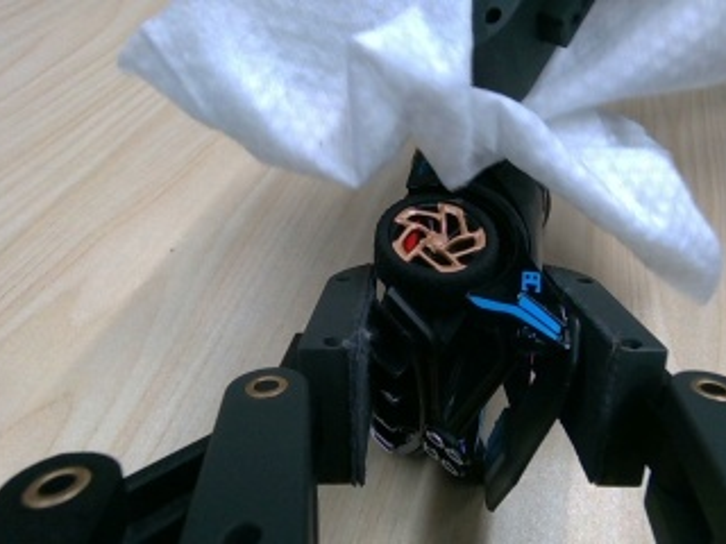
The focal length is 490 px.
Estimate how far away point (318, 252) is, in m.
0.167
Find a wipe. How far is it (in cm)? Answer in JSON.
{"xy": [325, 80], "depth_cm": 8.2}
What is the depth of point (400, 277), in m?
0.081
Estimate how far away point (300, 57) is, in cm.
8.2
